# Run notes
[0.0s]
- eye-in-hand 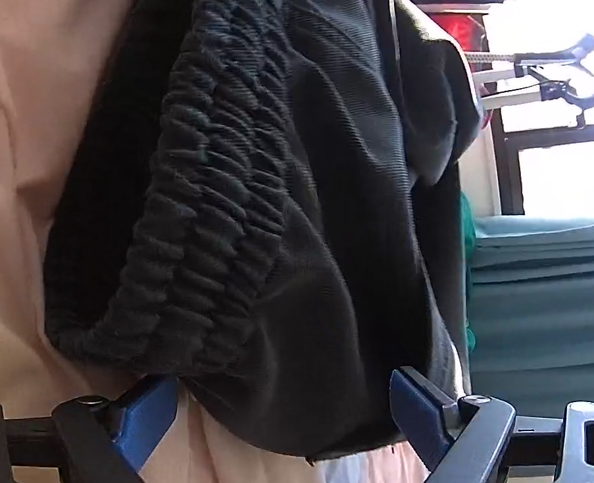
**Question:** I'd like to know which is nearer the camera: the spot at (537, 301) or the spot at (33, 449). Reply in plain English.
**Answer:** The spot at (33, 449), I think.

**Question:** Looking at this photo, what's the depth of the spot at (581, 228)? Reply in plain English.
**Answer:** Approximately 1.62 m.

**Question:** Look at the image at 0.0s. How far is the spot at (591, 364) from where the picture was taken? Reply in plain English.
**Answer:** Looks like 1.82 m.

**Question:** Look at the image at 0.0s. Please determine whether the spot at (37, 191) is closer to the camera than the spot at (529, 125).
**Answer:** Yes

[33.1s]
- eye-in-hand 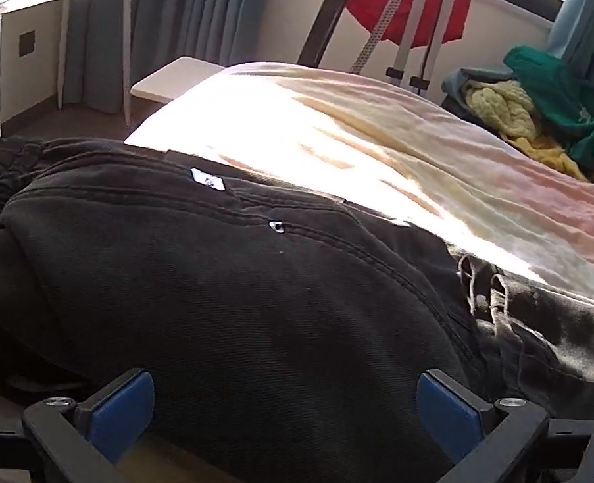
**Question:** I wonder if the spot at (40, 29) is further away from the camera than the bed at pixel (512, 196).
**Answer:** Yes

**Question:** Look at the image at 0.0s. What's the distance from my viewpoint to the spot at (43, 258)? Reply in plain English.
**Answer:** 0.13 m, roughly.

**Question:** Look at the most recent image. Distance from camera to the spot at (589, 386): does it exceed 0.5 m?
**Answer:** No

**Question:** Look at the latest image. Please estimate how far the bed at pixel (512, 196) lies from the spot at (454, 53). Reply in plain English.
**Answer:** Looks like 1.35 m.

